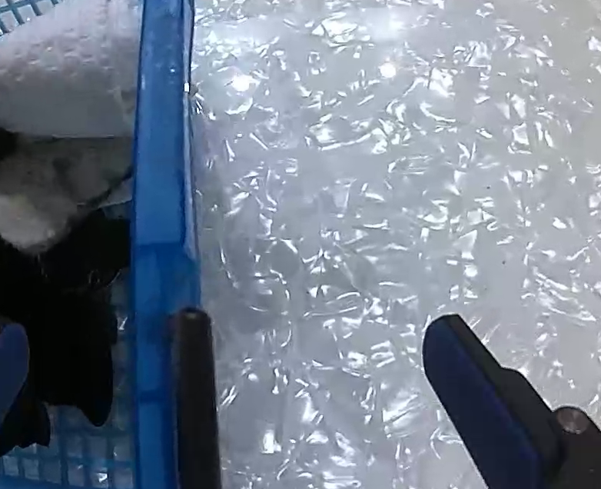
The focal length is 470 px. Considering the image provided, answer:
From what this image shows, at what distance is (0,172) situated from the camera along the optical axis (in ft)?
0.43

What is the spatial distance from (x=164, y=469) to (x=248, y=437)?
0.13 m

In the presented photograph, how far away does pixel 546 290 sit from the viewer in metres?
0.21

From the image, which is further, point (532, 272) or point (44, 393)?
point (532, 272)

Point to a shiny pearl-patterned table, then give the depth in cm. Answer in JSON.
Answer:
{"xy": [493, 120], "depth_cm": 23.6}

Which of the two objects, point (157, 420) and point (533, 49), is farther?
point (533, 49)

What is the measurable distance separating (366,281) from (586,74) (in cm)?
20.0

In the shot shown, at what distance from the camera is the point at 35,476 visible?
176mm

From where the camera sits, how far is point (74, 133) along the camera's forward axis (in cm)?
13.1

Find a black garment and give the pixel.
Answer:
(55, 314)

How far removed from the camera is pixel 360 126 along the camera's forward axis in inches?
9.24

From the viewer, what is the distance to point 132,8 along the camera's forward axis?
0.12 m

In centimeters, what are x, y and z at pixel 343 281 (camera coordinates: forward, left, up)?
(21.0, -2.0, -1.7)

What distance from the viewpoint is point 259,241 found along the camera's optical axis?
21.6 cm

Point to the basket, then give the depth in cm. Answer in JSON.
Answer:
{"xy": [160, 120], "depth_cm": 8.6}

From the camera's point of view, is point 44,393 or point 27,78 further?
point 44,393

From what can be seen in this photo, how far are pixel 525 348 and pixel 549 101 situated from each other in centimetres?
14.1

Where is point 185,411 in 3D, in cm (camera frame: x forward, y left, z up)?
(6.9, 1.7, -2.7)

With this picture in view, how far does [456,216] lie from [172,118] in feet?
0.55

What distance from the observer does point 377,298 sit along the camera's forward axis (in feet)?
0.68
